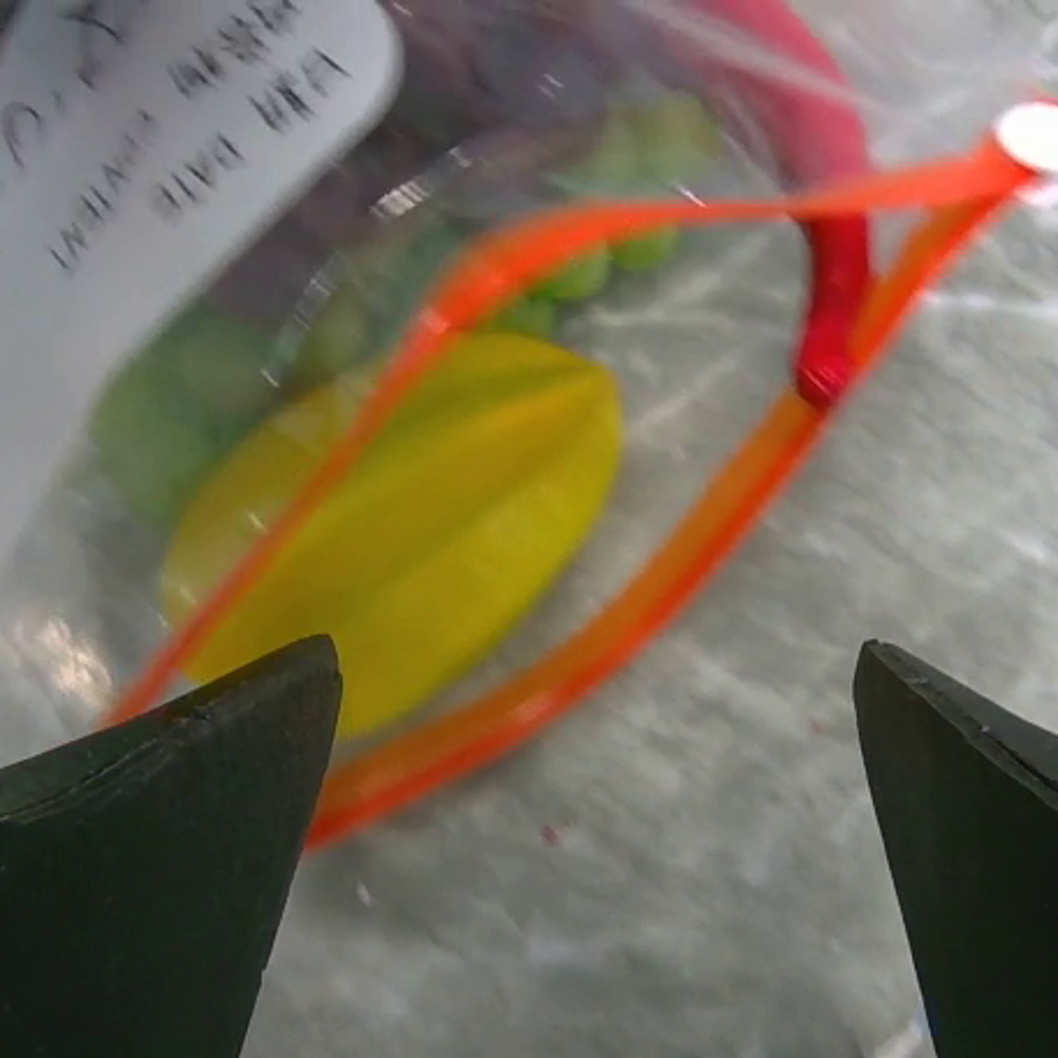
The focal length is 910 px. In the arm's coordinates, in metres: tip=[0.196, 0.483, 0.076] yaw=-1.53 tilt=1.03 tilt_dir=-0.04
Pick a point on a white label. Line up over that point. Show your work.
White label: pixel (244, 93)
Spot straight below the gripper: (568, 669)
Offset right in the image ~ -0.049 m
Offset up in the image ~ 0.071 m
Image right, in the arm's axes = (cos(yaw), sin(yaw)) = (cos(-1.53), sin(-1.53)) = (0.041, -0.999)
Image up, in the arm's axes = (-sin(yaw), cos(yaw)) = (0.999, 0.041)
Move = offset right * image right + offset up * image up = -0.049 * (0.041, -0.999) + 0.071 * (0.999, 0.041) = (0.069, 0.052) m
New position = tip + move = (0.196, 0.483) + (0.069, 0.052) = (0.265, 0.535) m
Length of the move = sqrt(0.069**2 + 0.052**2) = 0.086 m
Already lined up (within 0.02 m)? 0.086 >= 0.02, so no
